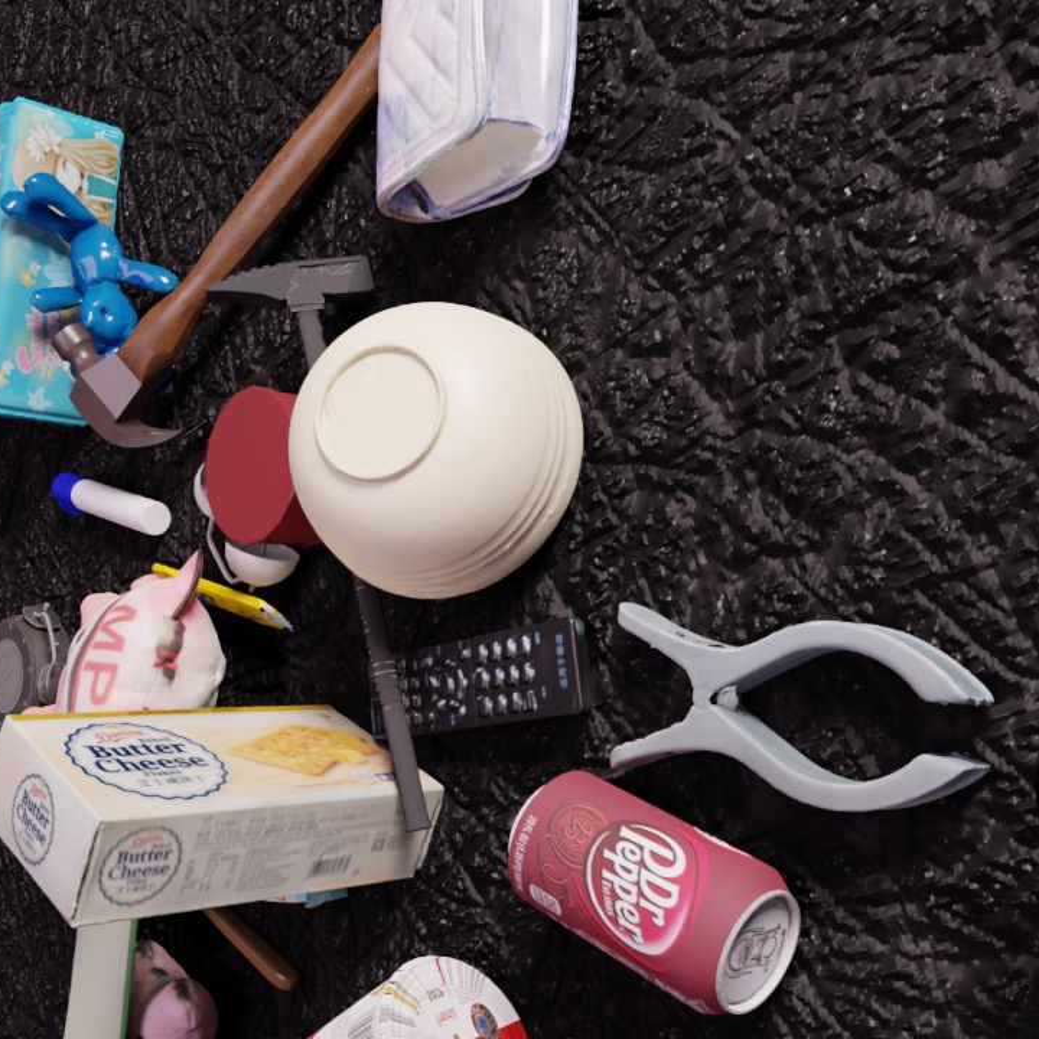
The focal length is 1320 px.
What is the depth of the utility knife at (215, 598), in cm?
82.7
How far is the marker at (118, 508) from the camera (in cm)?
95.3
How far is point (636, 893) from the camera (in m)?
0.523
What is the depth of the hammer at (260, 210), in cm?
82.5
